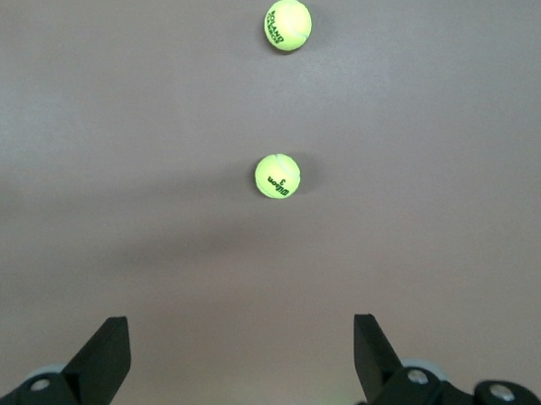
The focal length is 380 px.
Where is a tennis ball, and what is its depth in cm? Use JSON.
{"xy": [287, 21], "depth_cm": 52.0}
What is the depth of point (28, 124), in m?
0.615
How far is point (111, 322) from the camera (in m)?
0.149
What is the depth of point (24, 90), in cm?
60.6
